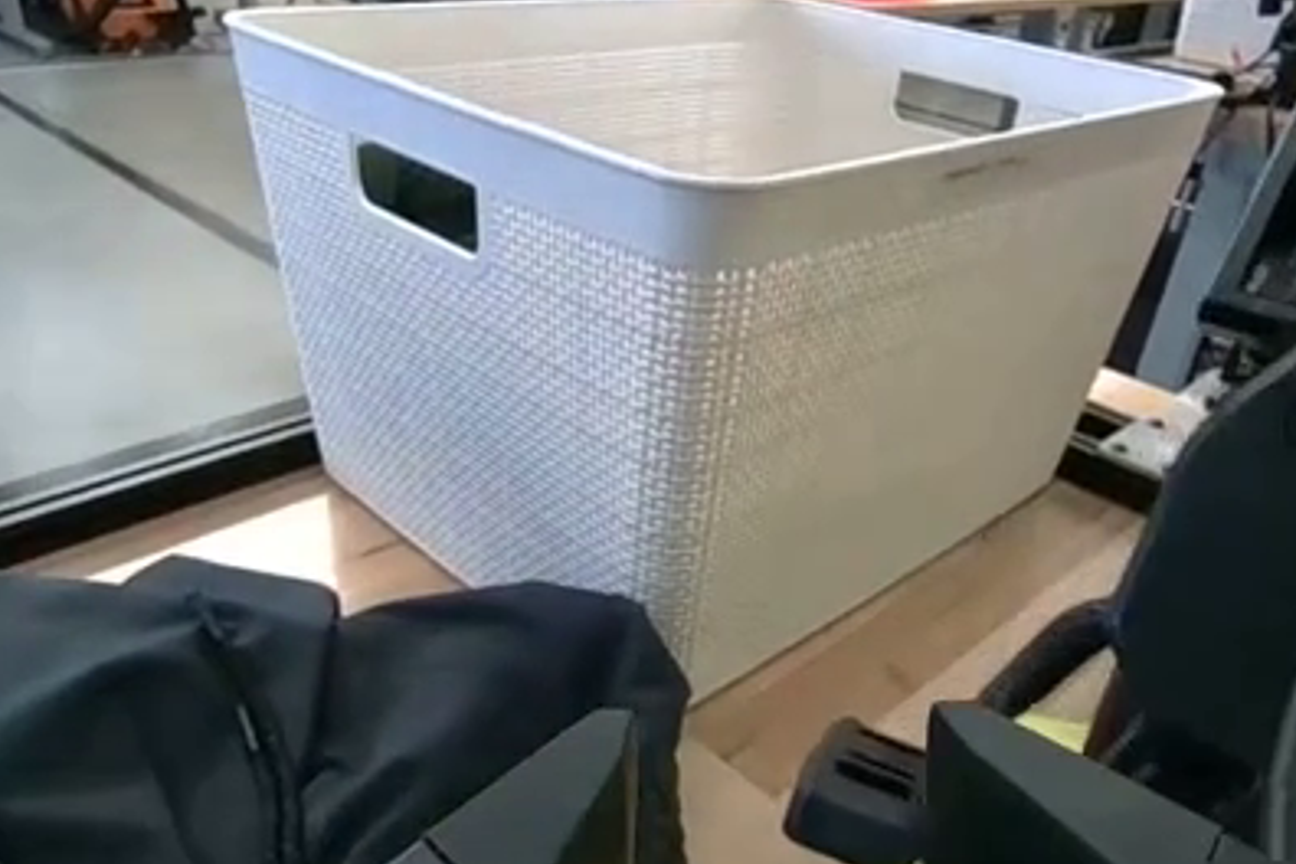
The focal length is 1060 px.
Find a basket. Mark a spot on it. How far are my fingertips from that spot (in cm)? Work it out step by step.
Where the fingertips would meet: at (771, 755), depth ≈ 11.0 cm
Basket: at (711, 292), depth ≈ 31.4 cm
Ahead = object depth - fingertip depth = 31.4 - 11.0 = 20.4 cm
Right of the fingertips ≈ 0.1 cm
Down from the fingertips ≈ -10.1 cm
Total distance = sqrt(ahead^2 + right^2 + down^2) = sqrt(20.4^2 + 0.1^2 + (-10.1)^2) = 22.8 cm
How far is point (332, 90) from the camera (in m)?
0.397
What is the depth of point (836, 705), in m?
0.455
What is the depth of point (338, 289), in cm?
46.2
